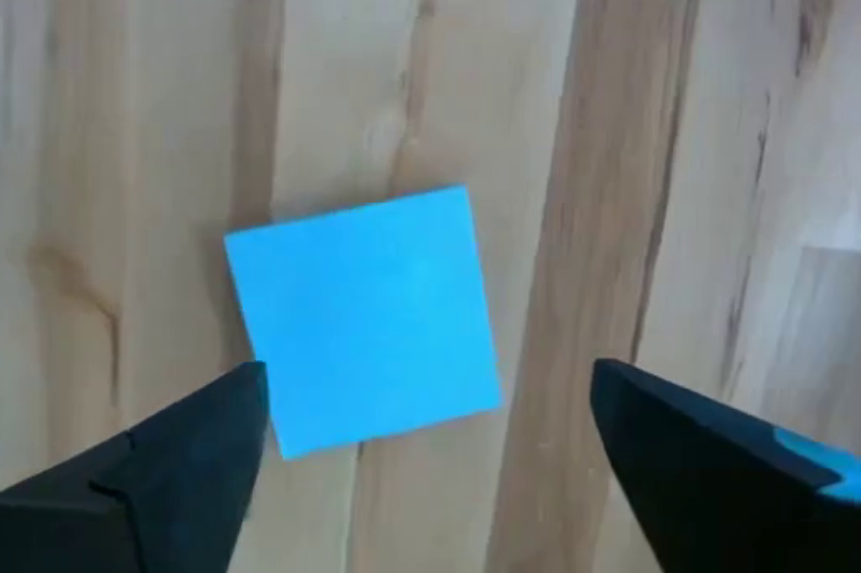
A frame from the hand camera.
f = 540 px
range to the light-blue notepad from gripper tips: 6.6 centimeters
